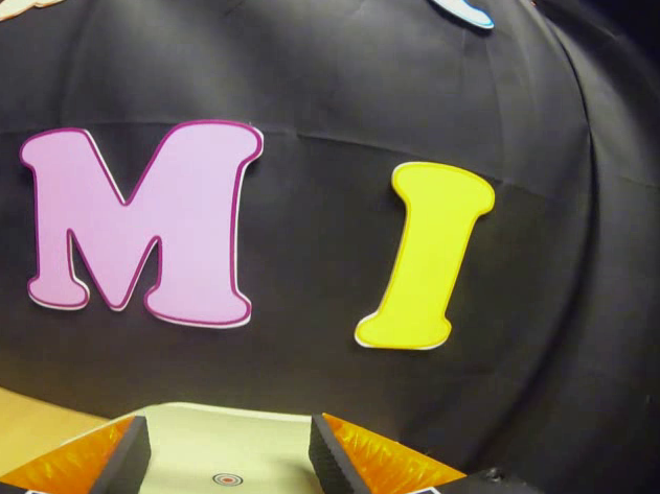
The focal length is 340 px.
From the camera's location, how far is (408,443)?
1.842ft

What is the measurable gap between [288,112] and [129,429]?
403 millimetres

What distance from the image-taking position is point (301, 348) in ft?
1.506

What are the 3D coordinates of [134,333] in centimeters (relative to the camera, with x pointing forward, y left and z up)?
(41.3, 28.2, -14.4)

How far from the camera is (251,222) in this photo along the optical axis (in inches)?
15.96

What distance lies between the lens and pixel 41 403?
449 millimetres

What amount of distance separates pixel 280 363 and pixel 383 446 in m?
0.383

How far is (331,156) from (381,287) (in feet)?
0.670

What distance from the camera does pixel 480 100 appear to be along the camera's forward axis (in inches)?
16.69

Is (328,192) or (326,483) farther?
(328,192)

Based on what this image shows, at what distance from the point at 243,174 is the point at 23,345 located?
52.4cm

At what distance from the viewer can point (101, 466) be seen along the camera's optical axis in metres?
0.068

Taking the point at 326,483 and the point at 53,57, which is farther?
the point at 53,57

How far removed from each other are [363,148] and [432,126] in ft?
0.367

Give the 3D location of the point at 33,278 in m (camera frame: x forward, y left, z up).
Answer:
(0.357, 0.440, -0.044)

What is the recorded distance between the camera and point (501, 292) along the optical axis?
486mm

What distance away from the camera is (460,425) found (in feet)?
1.829

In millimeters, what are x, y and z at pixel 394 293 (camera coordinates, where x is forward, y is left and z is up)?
(453, -92, -70)

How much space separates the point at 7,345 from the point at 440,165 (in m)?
0.807

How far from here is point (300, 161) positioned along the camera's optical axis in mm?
401

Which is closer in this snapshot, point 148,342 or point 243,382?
point 148,342
